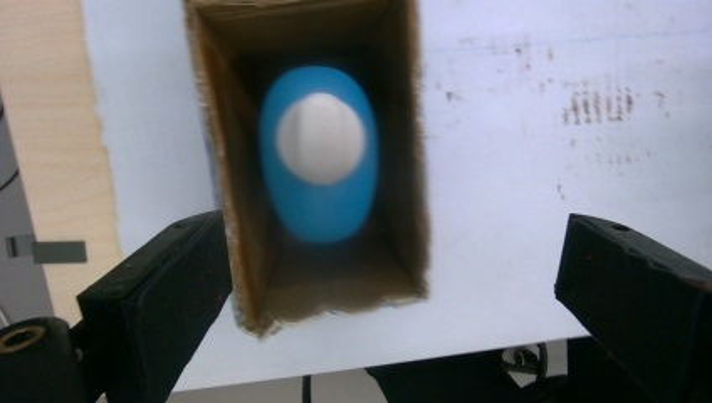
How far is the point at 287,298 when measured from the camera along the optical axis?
7.78 inches

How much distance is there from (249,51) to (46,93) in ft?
0.682

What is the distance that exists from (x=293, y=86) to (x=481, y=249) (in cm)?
26.9

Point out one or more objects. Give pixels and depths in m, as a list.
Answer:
- bottle (319,155): 0.137 m
- box (412,168): 0.179 m

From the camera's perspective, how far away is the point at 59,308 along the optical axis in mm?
347

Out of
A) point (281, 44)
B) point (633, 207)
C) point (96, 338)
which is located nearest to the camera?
point (96, 338)

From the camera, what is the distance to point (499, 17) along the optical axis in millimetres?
327

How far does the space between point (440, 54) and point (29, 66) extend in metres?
0.353

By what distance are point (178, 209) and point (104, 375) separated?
0.301m

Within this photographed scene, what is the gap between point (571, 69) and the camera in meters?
0.340

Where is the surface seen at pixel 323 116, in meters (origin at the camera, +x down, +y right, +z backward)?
(-0.031, -0.012, -0.133)

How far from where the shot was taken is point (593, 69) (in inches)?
13.49

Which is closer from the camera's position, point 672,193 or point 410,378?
point 672,193

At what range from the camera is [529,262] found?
0.363m

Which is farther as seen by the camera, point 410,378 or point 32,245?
point 410,378

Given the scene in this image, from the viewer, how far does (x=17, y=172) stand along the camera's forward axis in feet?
3.077

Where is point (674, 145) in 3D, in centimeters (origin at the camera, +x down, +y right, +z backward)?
(-5.7, 31.9, -36.4)

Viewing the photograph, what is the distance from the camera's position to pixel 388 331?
357 millimetres
